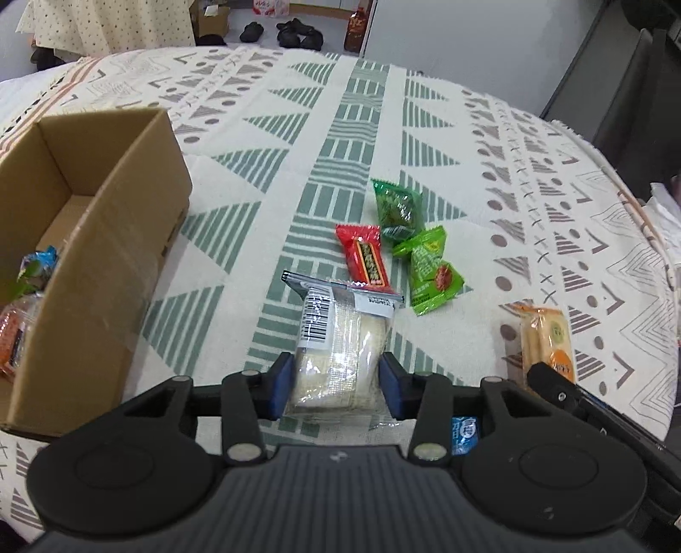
[request] Is it more than 6.8 cm from the camera to the small blue packet near column 466, row 434? (Y/N)
[reply] Y
[request] From where this photo was taken, how far away is the red candy near column 364, row 257 (centimetres)?
[reply] roughly 22 cm
[request] If you measured from the camera, would point column 484, row 35 or the open cardboard box near column 107, row 238 be closer?
[reply] the open cardboard box near column 107, row 238
[request] I need to know: is point column 450, row 477 over 3.4 cm from the camera? (Y/N)
[reply] Y
[request] quick q: point column 278, row 289 under 41 cm from the cam? (Y/N)
[reply] Y
